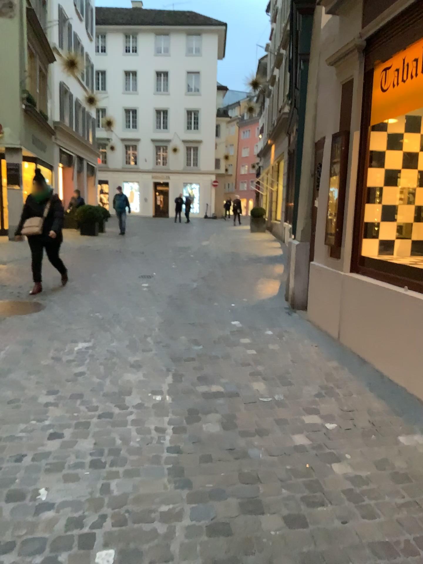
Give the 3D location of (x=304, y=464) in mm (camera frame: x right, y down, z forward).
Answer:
(442, 895, 2217)

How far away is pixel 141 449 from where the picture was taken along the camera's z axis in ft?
7.72

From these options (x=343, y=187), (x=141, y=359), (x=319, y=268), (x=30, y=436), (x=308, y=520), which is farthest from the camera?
(x=319, y=268)

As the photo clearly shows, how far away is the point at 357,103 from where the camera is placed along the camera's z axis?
12.8 ft

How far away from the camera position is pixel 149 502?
1954 mm

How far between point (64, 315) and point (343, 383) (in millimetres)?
2907

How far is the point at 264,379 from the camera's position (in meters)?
3.24

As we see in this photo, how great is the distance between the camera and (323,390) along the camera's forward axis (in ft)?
9.98

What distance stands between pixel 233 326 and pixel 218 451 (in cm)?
212

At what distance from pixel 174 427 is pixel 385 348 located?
163 centimetres

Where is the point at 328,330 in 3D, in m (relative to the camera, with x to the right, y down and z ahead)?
(1.07, 0.50, 4.26)

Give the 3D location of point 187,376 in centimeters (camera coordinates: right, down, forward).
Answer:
(-16, 71, 327)

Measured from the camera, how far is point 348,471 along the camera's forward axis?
2.16 metres

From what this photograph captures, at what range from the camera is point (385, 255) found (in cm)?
403

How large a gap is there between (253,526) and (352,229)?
9.06 feet

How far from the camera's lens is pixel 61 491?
202 cm

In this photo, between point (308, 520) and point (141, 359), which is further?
point (141, 359)

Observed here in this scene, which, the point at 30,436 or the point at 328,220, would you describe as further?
the point at 328,220

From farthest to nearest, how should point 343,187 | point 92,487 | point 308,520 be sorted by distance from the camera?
point 343,187 > point 92,487 > point 308,520

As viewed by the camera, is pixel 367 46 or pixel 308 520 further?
pixel 367 46

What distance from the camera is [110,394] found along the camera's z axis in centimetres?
299

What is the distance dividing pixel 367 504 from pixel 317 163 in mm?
3507

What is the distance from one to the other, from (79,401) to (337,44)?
3627mm
